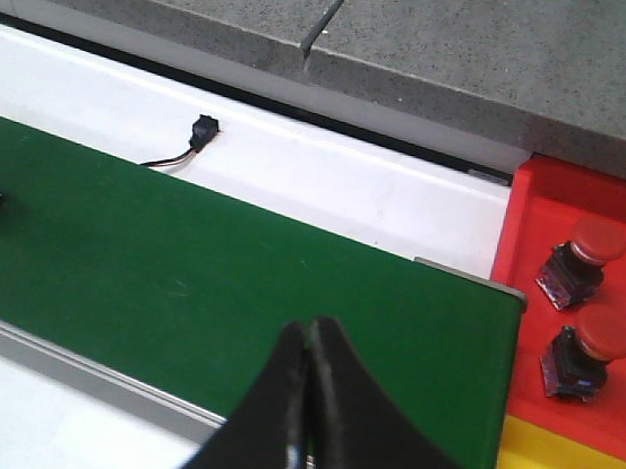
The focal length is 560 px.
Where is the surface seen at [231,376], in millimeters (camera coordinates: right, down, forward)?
(-48, 83, 329)

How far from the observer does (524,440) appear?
36.9cm

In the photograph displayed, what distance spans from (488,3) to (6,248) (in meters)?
0.487

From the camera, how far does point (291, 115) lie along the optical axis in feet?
1.891

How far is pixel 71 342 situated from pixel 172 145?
0.828ft

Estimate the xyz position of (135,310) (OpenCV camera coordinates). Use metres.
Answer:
(-0.111, 0.047, 0.352)

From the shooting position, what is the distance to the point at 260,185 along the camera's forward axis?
0.513 m

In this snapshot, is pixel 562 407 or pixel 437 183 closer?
pixel 562 407

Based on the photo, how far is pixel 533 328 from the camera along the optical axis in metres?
0.435

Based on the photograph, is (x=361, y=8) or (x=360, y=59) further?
(x=361, y=8)

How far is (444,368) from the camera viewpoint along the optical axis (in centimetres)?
34.1

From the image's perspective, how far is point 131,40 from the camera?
23.13 inches

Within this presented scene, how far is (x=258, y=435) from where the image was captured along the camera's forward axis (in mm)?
73

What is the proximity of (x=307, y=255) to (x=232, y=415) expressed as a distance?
0.305m

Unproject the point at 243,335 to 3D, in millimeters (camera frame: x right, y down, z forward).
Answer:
(-43, 62, 346)

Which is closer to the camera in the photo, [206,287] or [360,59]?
[206,287]

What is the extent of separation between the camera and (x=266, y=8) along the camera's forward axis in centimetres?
52.6

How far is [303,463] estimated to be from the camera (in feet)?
0.231

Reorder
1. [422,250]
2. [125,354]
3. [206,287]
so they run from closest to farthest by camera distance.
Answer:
[125,354], [206,287], [422,250]

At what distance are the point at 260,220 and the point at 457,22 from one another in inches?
11.63

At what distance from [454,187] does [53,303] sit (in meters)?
0.356

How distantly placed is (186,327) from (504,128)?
31.0 cm

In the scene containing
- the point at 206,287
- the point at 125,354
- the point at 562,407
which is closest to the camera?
the point at 125,354
